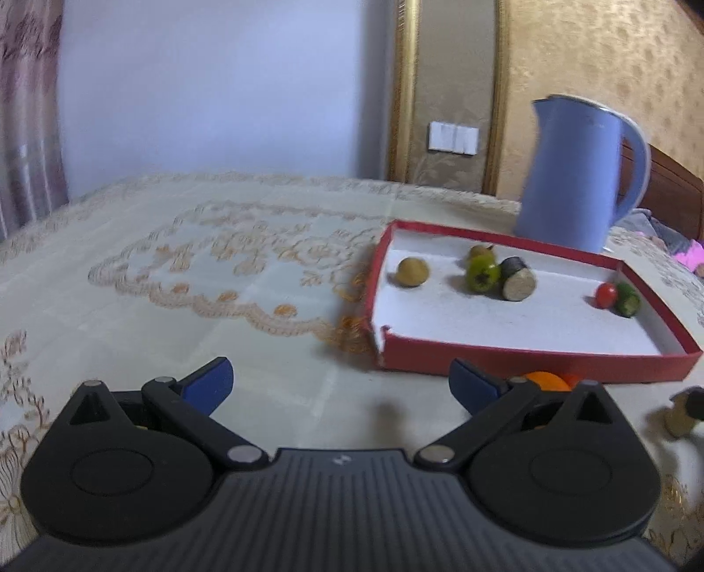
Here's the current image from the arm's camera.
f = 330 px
Should a gripper that must stay clear of the small tan fruit at (412, 273) avoid moving right from the blue kettle, as seen by the camera? Answer: no
Going sideways from the left border of the picture to the blue kettle, would the path cross the small tan fruit at (412, 273)'s horizontal position? Answer: yes
Would turning the camera left reduce the error in centring the green fruit at (482, 275)? Answer: no
Which sits closer to the frame's right border: the green fruit at (482, 275) or the red tomato at (605, 298)? Answer: the red tomato
Which half of the photo should I crop off to remove the red tomato at (605, 298), right or left? Answer: right
